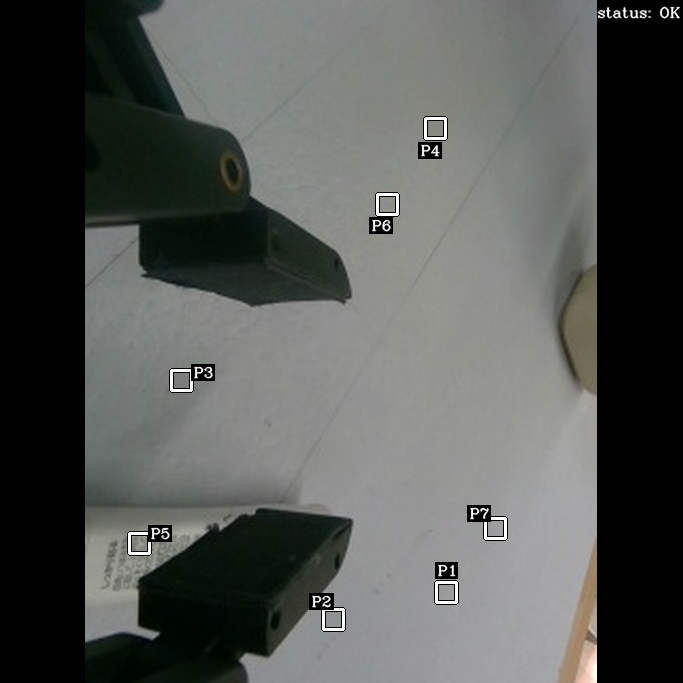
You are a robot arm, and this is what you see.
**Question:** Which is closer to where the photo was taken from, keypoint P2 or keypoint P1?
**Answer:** Keypoint P2

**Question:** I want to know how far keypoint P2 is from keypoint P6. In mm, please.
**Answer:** 173 millimetres

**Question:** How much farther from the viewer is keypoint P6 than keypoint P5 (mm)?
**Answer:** 95 millimetres

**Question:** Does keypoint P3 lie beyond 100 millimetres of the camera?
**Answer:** Yes

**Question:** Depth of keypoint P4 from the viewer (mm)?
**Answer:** 229 millimetres

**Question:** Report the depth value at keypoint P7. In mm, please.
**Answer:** 260 millimetres

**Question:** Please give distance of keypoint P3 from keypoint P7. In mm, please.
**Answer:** 206 millimetres

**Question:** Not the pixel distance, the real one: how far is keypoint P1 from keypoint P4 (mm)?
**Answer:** 229 millimetres

